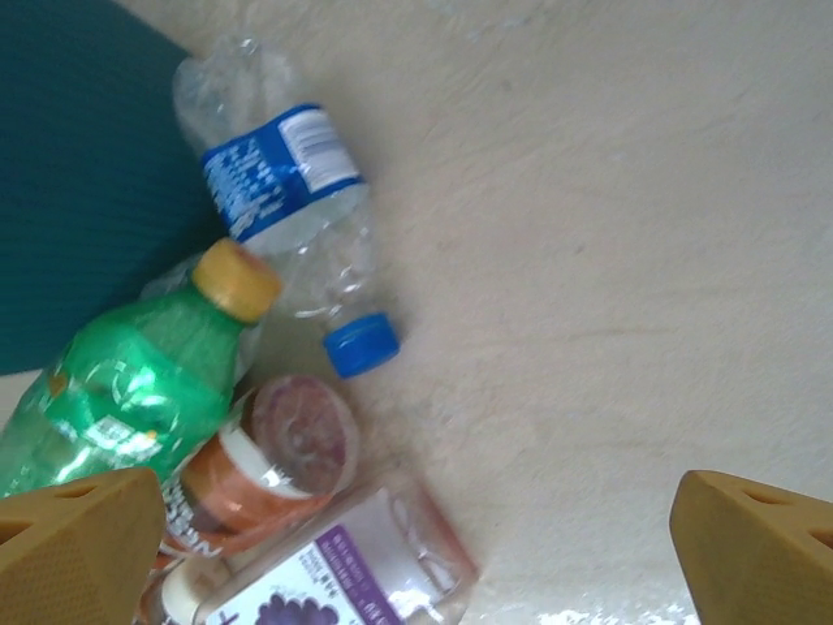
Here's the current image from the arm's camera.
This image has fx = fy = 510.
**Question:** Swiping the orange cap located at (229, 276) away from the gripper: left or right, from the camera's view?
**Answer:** left

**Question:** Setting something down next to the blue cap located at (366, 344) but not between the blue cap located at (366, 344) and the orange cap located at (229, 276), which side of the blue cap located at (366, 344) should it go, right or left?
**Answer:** right

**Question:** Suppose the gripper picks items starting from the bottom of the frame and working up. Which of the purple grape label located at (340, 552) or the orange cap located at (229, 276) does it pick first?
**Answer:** the purple grape label

